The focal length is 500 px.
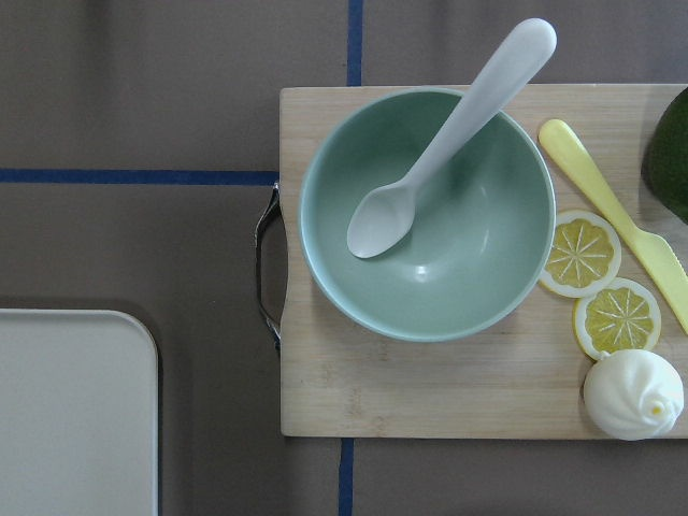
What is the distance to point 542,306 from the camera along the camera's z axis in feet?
1.102

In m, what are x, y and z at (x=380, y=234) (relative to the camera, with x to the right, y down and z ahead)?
(0.021, -0.013, 0.306)

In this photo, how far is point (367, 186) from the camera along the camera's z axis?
31.1cm

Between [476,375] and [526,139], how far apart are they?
162 millimetres

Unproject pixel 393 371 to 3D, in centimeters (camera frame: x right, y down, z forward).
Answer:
(3.3, 7.8, 33.8)

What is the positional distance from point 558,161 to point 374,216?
133 mm

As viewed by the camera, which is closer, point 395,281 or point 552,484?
point 395,281

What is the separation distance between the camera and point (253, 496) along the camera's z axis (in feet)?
1.175

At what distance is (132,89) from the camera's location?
35.4 cm

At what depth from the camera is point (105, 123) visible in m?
0.355

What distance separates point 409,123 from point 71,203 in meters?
0.247

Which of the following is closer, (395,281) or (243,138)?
(395,281)

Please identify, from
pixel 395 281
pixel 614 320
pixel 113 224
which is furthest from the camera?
pixel 113 224

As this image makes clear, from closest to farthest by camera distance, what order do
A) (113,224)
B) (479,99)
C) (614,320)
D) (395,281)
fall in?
(479,99), (395,281), (614,320), (113,224)

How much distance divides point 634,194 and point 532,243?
11.7cm

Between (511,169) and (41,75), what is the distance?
1.086 ft

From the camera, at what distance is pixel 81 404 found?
0.360 metres

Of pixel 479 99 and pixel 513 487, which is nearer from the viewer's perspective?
pixel 479 99

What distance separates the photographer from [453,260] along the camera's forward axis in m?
0.308

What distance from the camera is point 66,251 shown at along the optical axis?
359mm

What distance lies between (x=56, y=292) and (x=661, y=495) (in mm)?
455

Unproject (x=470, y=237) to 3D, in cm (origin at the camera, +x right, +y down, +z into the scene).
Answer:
(7.7, -1.2, 30.5)

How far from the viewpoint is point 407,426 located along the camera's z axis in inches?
13.36
